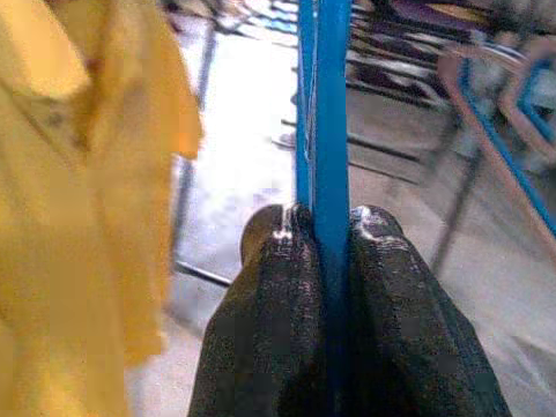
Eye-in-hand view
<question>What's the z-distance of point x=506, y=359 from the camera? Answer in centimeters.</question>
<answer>approximately 100.6cm</answer>
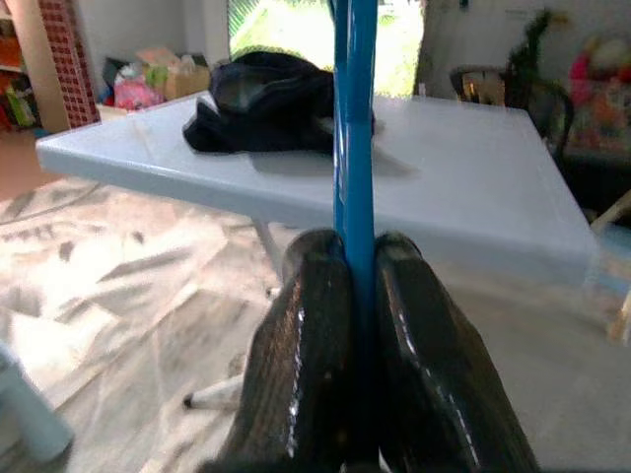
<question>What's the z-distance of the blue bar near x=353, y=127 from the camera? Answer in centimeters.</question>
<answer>approximately 9.5cm</answer>
